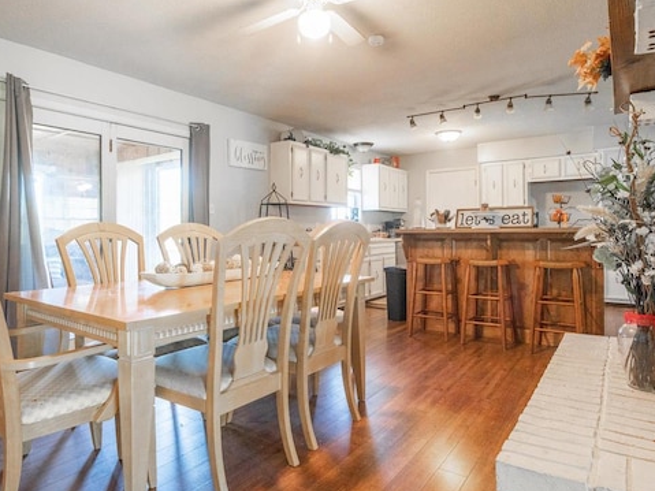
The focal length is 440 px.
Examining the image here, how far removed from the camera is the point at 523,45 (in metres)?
3.24

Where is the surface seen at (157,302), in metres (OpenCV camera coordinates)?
(-0.69, 0.23, 1.77)

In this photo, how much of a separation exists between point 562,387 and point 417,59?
279 cm

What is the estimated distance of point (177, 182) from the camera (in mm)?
4372

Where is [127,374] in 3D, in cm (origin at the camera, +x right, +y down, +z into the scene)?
(-67, 43, 146)

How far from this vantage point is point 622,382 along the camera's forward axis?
5.15ft

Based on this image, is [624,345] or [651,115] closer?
[624,345]

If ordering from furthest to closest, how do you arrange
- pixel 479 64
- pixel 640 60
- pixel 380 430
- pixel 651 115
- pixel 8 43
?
1. pixel 479 64
2. pixel 8 43
3. pixel 380 430
4. pixel 651 115
5. pixel 640 60

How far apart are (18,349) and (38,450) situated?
1.76 ft

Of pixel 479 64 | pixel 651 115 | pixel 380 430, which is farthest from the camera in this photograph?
pixel 479 64

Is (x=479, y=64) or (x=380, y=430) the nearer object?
(x=380, y=430)

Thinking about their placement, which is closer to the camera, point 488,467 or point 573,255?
point 488,467

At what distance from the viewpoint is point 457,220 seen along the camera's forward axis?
4.50 metres

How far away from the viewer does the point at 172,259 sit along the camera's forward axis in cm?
455

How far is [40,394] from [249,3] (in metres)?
2.31

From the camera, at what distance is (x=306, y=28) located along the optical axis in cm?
233

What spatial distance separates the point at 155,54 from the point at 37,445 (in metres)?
2.74

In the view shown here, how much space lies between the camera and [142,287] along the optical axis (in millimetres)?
2268

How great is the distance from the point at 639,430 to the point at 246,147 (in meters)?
4.48

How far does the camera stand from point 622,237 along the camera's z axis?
143 centimetres

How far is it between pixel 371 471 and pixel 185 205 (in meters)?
3.23

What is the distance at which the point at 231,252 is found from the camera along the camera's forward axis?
1.60 m

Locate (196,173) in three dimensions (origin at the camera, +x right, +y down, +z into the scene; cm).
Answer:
(-133, -73, 433)
